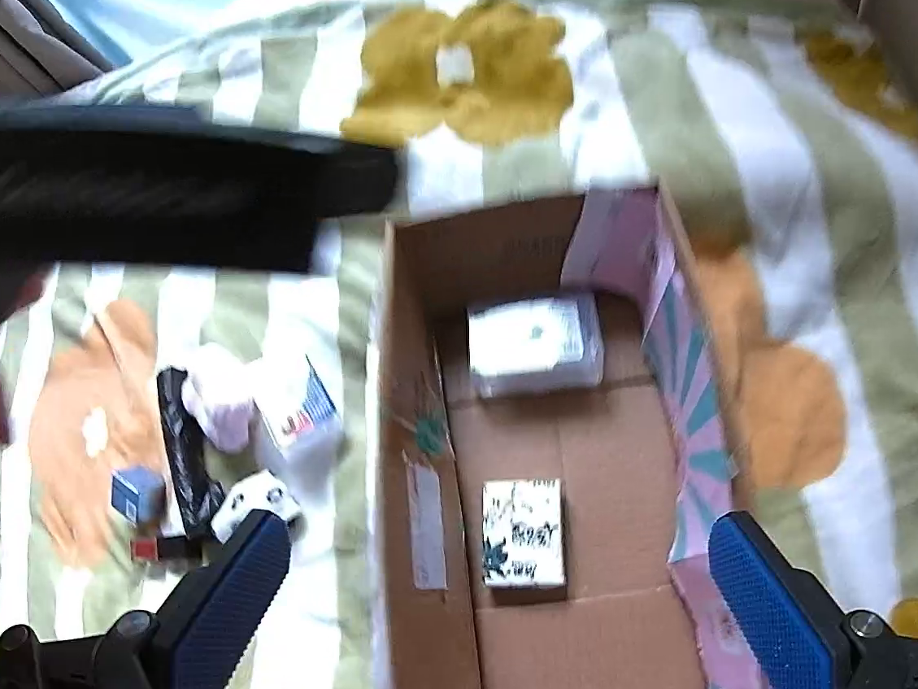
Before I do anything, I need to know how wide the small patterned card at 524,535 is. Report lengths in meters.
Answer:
0.046 meters.
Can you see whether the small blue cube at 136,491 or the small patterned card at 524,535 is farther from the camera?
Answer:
The small blue cube.
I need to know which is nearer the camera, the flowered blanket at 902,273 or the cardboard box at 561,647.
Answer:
The cardboard box.
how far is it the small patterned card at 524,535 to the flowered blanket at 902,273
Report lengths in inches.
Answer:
14.5 inches.
